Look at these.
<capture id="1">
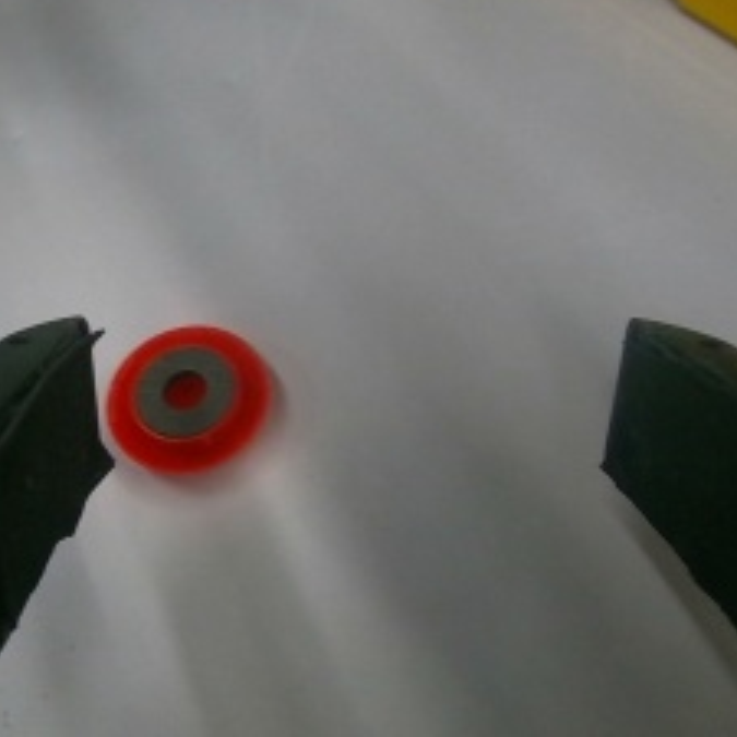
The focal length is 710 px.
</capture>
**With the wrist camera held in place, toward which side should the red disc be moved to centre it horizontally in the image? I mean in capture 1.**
right

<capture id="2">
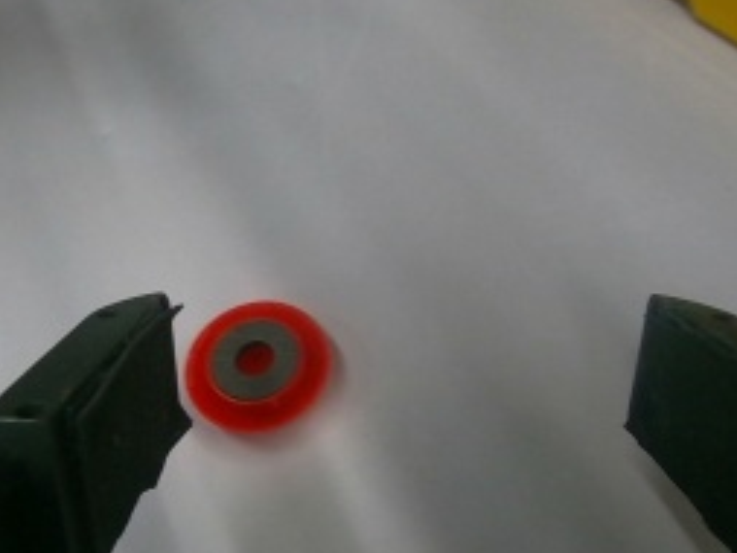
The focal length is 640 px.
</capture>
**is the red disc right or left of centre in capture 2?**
left

